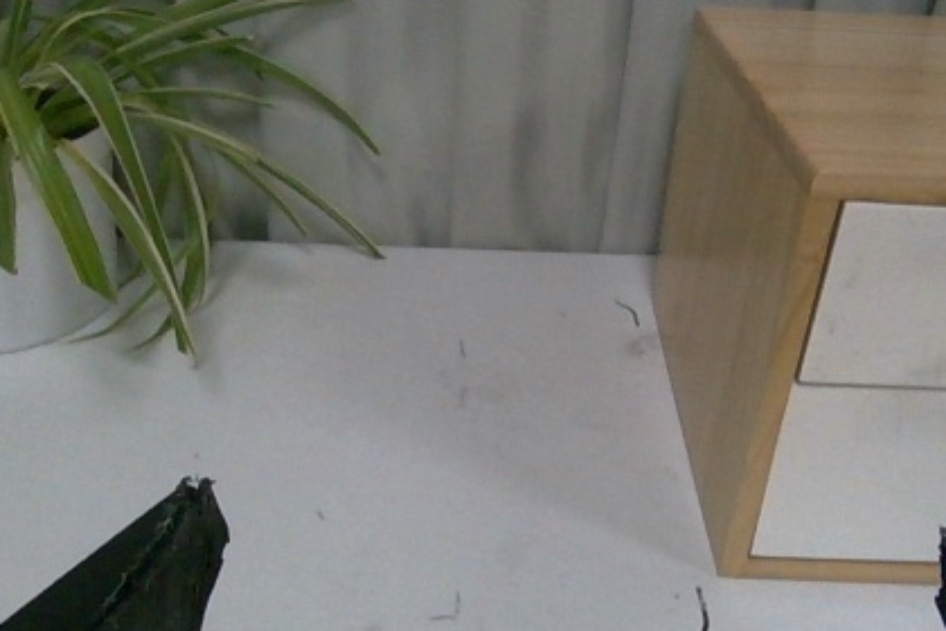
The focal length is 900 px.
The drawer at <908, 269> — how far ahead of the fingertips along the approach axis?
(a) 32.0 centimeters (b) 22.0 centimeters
(b) 22.0 centimeters
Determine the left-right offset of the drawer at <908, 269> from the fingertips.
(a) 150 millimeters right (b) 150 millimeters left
(a) 150 millimeters right
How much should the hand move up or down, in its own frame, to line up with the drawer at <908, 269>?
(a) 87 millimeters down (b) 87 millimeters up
(a) 87 millimeters down
